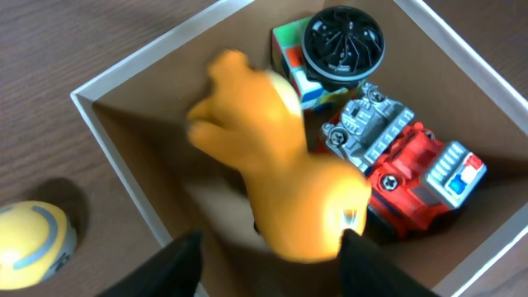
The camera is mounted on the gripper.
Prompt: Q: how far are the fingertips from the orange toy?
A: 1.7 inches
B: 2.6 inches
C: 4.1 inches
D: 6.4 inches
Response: A

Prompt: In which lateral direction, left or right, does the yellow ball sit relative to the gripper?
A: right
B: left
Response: B

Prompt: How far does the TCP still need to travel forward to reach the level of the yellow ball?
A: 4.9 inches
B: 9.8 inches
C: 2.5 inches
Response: C

